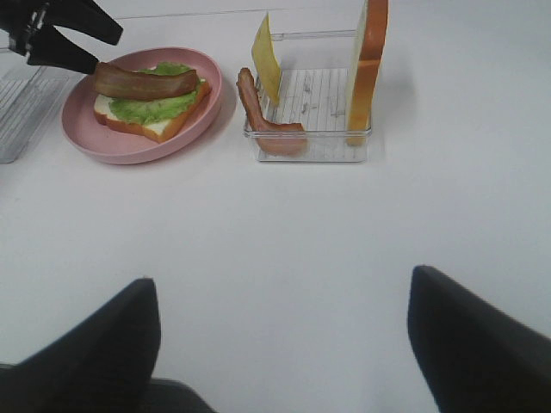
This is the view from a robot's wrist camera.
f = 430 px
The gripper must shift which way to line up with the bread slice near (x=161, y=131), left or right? left
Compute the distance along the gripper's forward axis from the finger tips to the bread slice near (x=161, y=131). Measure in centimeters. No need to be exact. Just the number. 40
